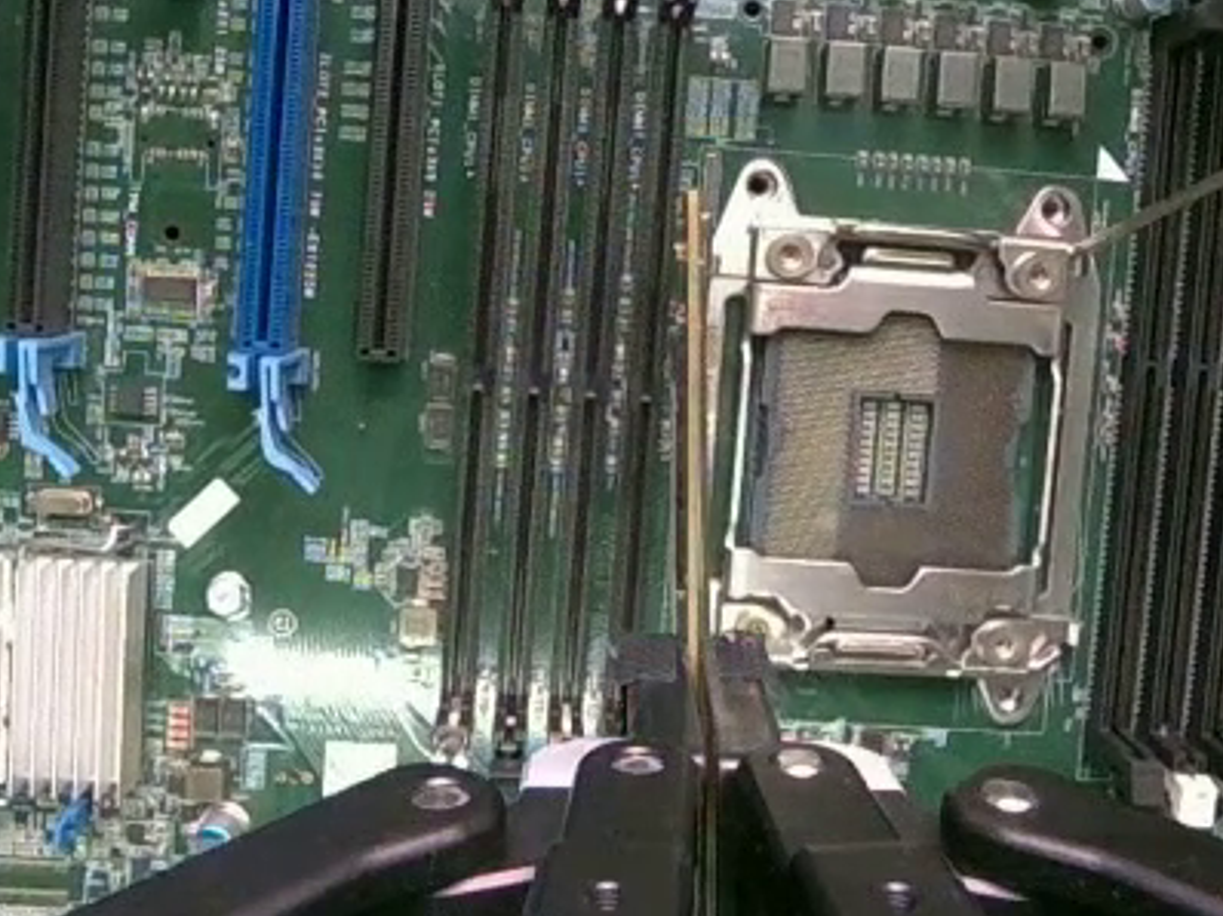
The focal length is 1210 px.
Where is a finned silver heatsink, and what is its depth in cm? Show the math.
Location: (10, 656)
Opposite edges: (2, 791), (12, 558)
Span in pixels = √((12 − 2)² + (791 − 558)²) = 233 px
True span ≈ 4.3 cm
Distance = focal length × true span ÷ span in pixels = 1210 × 4.3 ÷ 233 = 22.3 cm
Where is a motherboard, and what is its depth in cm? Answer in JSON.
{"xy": [364, 167], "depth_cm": 22.1}
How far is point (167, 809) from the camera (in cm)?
22.4
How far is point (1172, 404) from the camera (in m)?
0.230
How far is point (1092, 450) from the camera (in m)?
0.231
